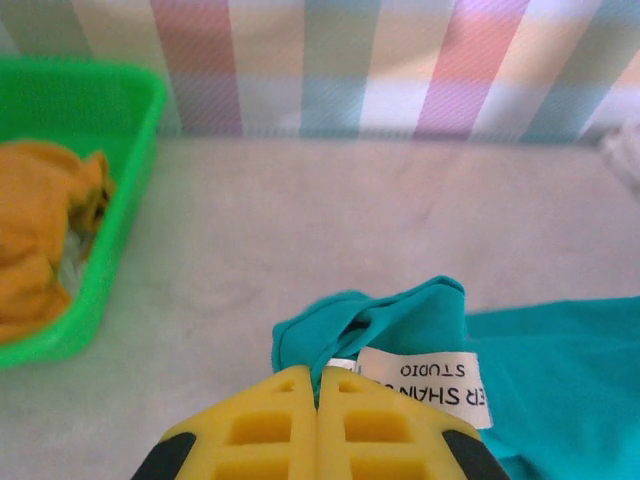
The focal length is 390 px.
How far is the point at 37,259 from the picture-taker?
31.7 centimetres

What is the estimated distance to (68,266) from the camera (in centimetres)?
36.1

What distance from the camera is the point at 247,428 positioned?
0.07m

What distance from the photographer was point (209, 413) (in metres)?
0.07

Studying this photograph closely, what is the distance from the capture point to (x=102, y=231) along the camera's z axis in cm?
33.7

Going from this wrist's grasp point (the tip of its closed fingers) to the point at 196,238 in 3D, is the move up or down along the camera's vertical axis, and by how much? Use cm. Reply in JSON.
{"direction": "up", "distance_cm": 3.8}

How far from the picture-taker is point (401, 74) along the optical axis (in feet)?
1.72

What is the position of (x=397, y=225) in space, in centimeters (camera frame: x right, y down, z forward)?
(10.3, -2.0, 48.6)

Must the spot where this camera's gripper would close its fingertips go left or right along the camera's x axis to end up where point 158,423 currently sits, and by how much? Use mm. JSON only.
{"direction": "left", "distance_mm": 138}

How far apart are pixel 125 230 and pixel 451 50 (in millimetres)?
453

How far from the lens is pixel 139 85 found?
0.47 m

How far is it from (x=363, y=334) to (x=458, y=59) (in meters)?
0.51

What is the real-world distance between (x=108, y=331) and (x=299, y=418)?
1.255 ft

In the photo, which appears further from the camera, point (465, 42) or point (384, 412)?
point (465, 42)

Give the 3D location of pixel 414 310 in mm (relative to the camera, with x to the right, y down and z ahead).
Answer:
(29, 20, 113)

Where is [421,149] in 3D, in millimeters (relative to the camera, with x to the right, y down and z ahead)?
(156, -133, 569)

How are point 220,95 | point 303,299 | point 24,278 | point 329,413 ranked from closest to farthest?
point 329,413, point 24,278, point 303,299, point 220,95

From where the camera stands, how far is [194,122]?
571 mm

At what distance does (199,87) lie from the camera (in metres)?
0.53

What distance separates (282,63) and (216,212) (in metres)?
0.21

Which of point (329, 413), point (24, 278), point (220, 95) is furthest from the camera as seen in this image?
point (220, 95)

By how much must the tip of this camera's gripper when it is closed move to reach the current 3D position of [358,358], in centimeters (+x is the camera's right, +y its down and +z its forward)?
(1.1, -0.3, 1.6)

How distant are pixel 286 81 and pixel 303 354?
1.612 ft

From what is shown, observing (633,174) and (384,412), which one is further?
(633,174)

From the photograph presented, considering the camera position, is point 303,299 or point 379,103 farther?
point 379,103

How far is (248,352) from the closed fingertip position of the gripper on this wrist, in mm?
307

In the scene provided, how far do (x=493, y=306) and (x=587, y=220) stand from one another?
205mm
